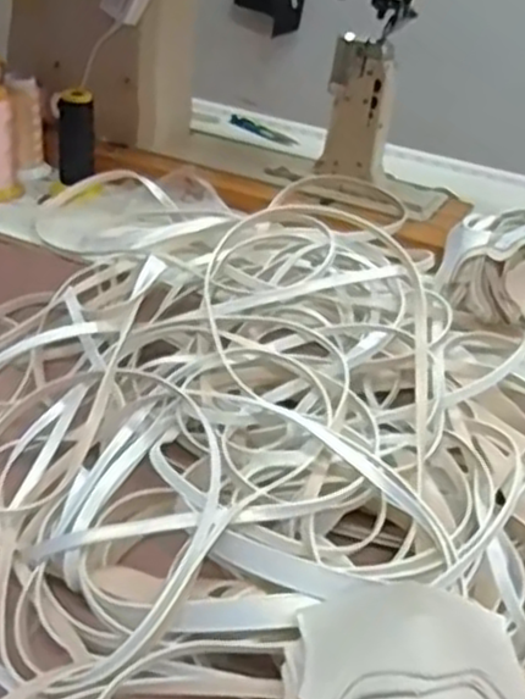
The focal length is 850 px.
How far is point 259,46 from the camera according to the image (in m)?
2.209

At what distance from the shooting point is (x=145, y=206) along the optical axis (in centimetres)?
91.4

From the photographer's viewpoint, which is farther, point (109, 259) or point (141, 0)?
point (141, 0)

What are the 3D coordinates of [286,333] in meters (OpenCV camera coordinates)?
(0.021, -0.014, 0.751)

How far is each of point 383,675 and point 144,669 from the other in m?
0.147

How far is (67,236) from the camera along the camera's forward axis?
868 mm

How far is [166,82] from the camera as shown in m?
1.048

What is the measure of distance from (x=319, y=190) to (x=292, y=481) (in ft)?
1.422

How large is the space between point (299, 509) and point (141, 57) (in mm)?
636

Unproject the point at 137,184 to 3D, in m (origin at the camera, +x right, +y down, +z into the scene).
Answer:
(-0.140, -0.184, 0.945)

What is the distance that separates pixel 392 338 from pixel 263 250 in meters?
0.177

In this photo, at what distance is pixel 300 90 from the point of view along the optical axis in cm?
227.6

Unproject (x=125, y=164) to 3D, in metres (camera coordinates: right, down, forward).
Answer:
(-0.160, -0.217, 0.986)

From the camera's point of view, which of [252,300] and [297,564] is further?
[252,300]

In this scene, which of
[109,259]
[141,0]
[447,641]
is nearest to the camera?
[447,641]

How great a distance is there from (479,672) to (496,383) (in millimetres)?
295

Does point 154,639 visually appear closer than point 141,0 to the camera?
Yes

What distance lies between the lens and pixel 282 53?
222.3 centimetres

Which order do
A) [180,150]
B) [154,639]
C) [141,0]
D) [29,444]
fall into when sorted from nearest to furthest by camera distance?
1. [154,639]
2. [29,444]
3. [141,0]
4. [180,150]

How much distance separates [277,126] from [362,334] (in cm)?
55.0

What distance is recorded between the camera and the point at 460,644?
468 mm

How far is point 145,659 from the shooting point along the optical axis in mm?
517

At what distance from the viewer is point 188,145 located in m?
1.106
